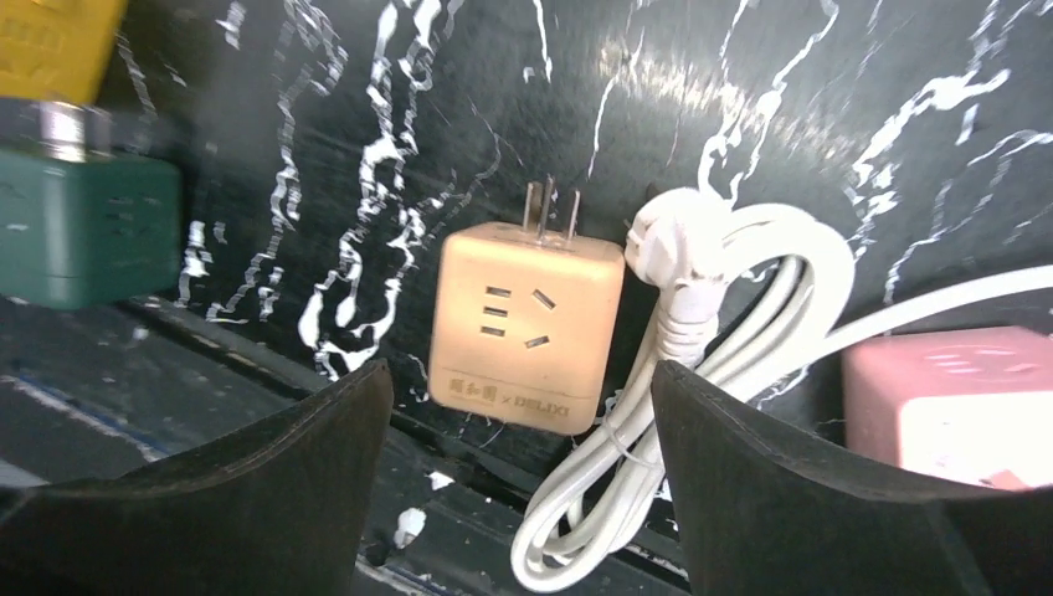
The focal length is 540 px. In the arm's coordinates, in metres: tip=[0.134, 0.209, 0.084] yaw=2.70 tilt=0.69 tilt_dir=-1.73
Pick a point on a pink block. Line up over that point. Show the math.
Pink block: pixel (949, 391)
Going straight down, the gripper lands at: (535, 350)
Offset right in the image ≈ 0.118 m
Offset up in the image ≈ -0.005 m
Image right, in the arm's axes = (cos(yaw), sin(yaw)) = (cos(2.70), sin(2.70)) = (-0.904, 0.427)
Image up, in the arm's axes = (-sin(yaw), cos(yaw)) = (-0.427, -0.904)
Move = offset right × image right + offset up × image up = 0.118 × (-0.904, 0.427) + (-0.005) × (-0.427, -0.904) = (-0.105, 0.055) m
Goal = tip + move = (0.134, 0.209) + (-0.105, 0.055) = (0.029, 0.264) m
Length of the move = √((-0.105)² + 0.055²) = 0.119 m
Lined up already (within 0.02 m)? 0.119 ≥ 0.02, so no
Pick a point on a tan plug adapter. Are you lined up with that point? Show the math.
Tan plug adapter: pixel (528, 278)
Going straight down, the gripper lands at: (535, 350)
Offset right in the image ≈ -0.002 m
Offset up in the image ≈ 0.022 m
Image right, in the arm's axes = (cos(yaw), sin(yaw)) = (cos(2.70), sin(2.70)) = (-0.904, 0.427)
Image up, in the arm's axes = (-sin(yaw), cos(yaw)) = (-0.427, -0.904)
Move = offset right × image right + offset up × image up = -0.002 × (-0.904, 0.427) + 0.022 × (-0.427, -0.904) = (-0.008, -0.021) m
Goal = tip + move = (0.134, 0.209) + (-0.008, -0.021) = (0.126, 0.188) m
Length of the move = √((-0.008)² + (-0.021)²) = 0.022 m
Lined up (within 0.02 m)? 0.022 ≥ 0.02, so no
